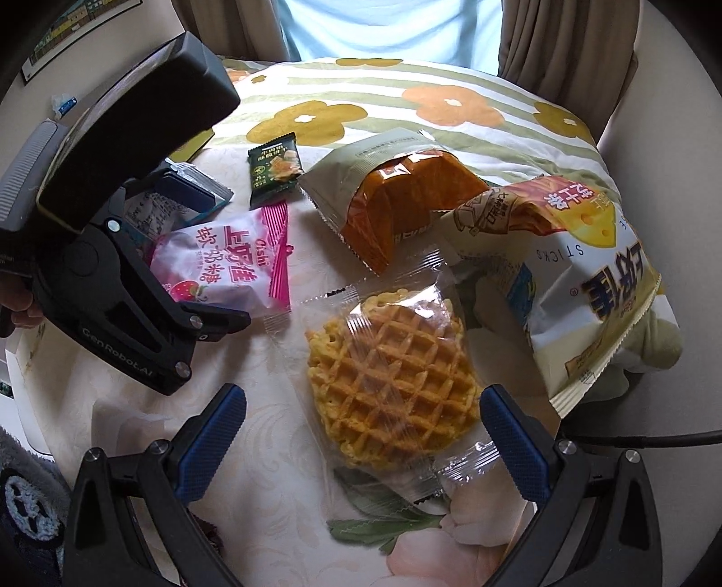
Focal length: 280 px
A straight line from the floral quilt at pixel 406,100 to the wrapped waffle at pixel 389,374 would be 0.78 meters long.
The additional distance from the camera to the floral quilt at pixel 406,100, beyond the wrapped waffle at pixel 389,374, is 0.48 meters.
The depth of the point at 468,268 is 0.17 meters.
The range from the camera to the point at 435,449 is 0.11 meters.
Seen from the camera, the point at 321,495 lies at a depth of 0.12 meters.
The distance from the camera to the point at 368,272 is 0.17 meters.
